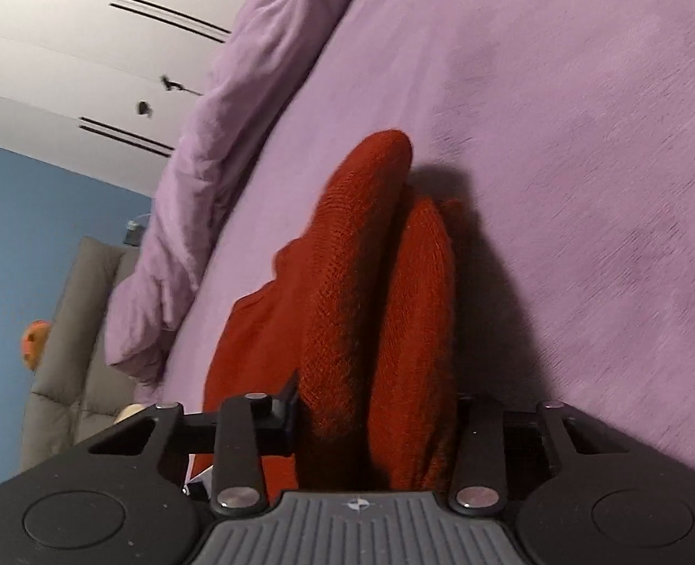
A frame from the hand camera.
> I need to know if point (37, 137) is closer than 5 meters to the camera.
Yes
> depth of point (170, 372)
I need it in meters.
1.079 meters
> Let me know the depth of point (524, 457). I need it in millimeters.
80 millimeters
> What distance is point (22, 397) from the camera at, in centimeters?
137.8 centimeters
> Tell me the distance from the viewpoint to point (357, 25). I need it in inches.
15.6 inches
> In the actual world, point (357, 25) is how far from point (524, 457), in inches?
18.2 inches
